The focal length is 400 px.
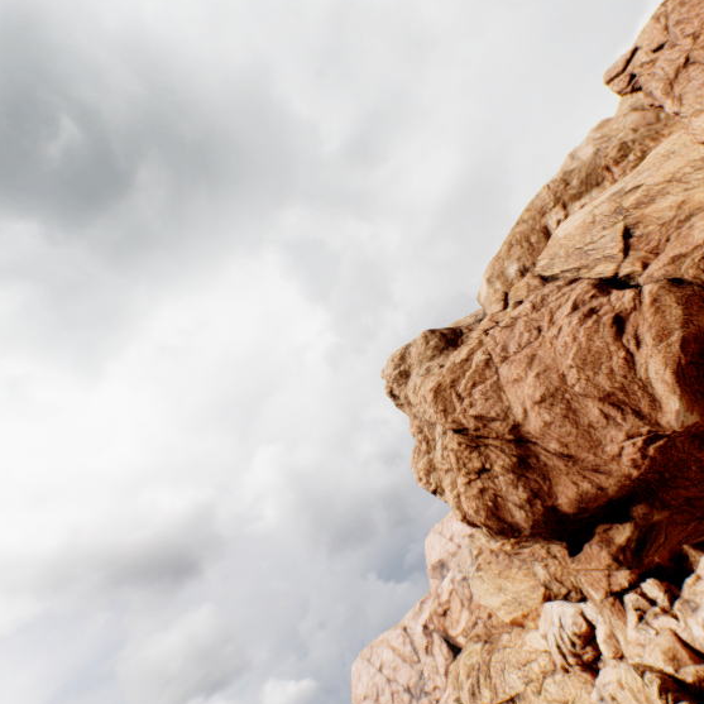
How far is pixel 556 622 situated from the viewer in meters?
59.8

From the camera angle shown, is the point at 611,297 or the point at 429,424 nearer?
the point at 611,297

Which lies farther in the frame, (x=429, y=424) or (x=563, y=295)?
(x=429, y=424)

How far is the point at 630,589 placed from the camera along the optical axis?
50.3 m

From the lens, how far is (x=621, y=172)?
101ft

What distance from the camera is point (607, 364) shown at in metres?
20.6

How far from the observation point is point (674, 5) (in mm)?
25890

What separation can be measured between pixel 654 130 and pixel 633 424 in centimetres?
2557

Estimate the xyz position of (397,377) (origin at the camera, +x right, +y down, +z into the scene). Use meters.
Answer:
(5.11, 2.47, 41.71)

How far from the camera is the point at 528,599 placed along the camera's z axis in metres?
68.1

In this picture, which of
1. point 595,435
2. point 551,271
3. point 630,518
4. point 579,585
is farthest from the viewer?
point 579,585

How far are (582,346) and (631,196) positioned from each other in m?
11.9

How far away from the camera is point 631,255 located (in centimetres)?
2355

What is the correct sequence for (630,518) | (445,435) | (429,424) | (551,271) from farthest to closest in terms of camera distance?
1. (429,424)
2. (445,435)
3. (551,271)
4. (630,518)

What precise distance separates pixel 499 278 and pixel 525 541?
4802cm

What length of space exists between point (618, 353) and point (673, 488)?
24.9 feet

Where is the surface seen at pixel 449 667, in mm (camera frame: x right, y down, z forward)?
(19797, 61341, 81899)

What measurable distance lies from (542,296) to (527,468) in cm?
1035

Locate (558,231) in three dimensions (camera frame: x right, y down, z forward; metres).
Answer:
(16.17, -9.32, 31.04)

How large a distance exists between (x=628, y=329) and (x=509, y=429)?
8.27 metres

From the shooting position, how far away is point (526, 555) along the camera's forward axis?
65.6m

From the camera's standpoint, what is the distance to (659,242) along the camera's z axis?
76.2 ft

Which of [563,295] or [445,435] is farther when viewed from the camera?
[445,435]
